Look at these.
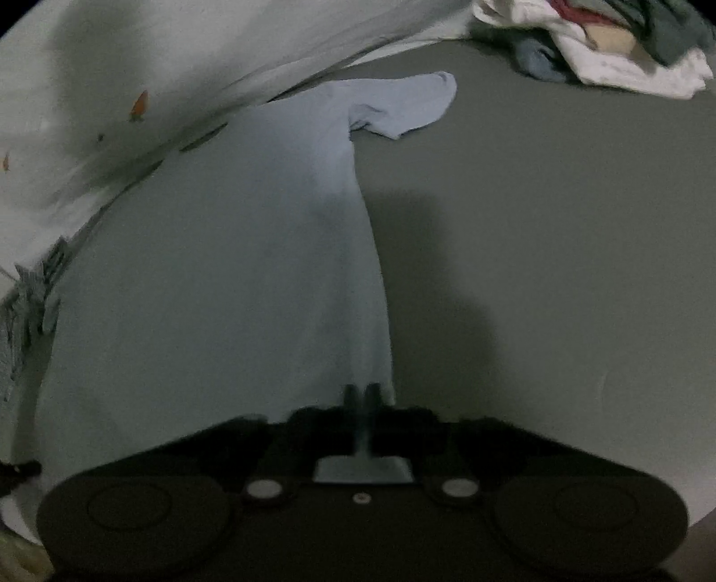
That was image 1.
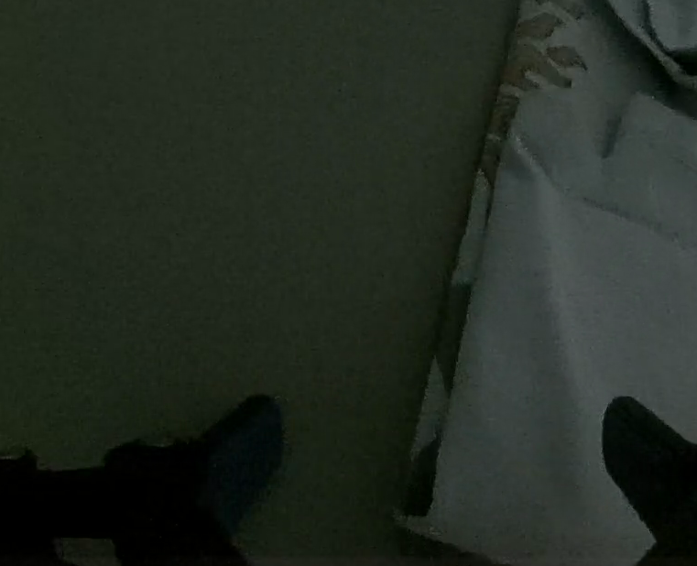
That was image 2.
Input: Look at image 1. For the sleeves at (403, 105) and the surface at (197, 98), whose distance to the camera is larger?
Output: That's the surface at (197, 98).
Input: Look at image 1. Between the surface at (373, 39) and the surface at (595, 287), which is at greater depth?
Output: The surface at (373, 39).
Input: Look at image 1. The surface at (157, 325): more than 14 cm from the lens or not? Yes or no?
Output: yes
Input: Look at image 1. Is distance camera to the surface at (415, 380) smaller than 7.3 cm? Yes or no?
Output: no
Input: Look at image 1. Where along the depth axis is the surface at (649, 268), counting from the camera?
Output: Looks like 15.0 cm.
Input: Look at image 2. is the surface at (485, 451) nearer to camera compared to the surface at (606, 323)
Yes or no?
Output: yes
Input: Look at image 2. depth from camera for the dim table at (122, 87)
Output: That's 18.4 cm.
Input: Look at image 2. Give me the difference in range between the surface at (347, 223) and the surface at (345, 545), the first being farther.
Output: 3.1 cm.
